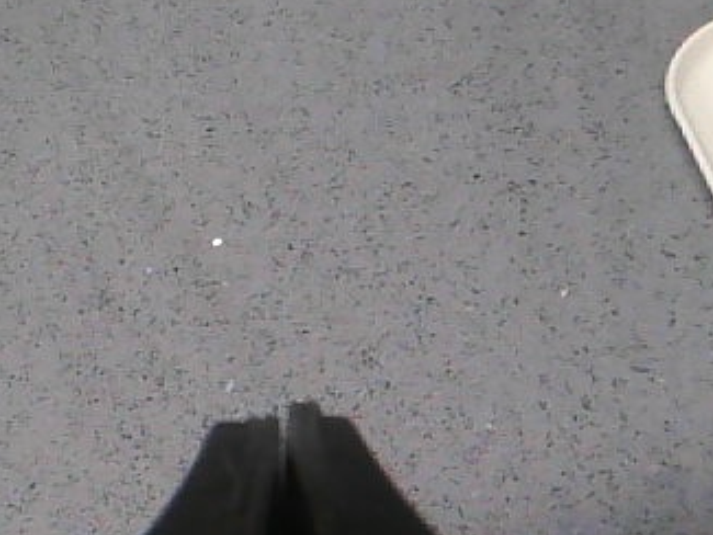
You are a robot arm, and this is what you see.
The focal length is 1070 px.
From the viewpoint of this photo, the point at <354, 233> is 47.3 cm away.
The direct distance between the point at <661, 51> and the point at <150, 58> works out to 25.5 cm.
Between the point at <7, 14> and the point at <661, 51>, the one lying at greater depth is the point at <7, 14>.
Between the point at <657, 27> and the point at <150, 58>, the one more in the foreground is the point at <657, 27>.
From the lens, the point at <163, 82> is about 54.9 cm away.
